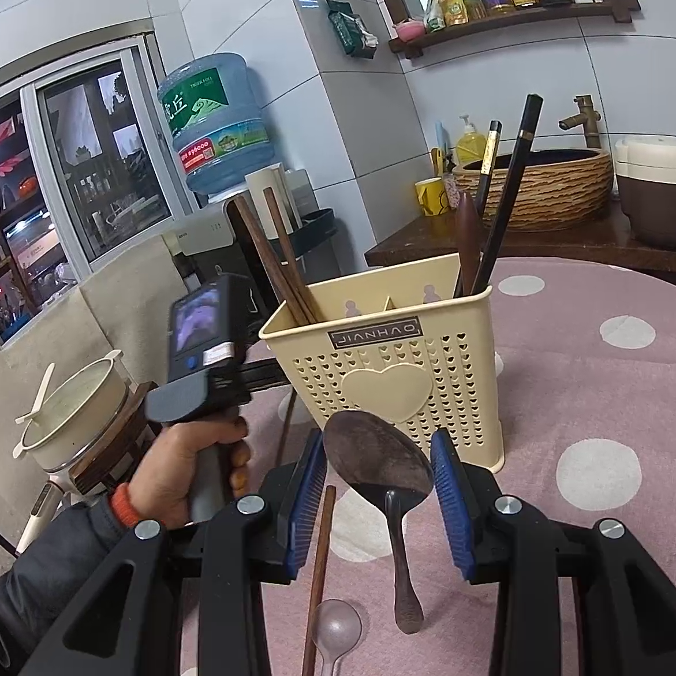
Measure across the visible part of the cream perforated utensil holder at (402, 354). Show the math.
True size ≈ 13.0 cm
Opposite edges: (288, 378), (494, 361)
Size in pixels = sqrt((494 - 288)^2 + (378 - 361)^2) = 207 px
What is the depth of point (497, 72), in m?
0.756
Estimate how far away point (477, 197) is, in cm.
20.9
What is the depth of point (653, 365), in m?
0.277
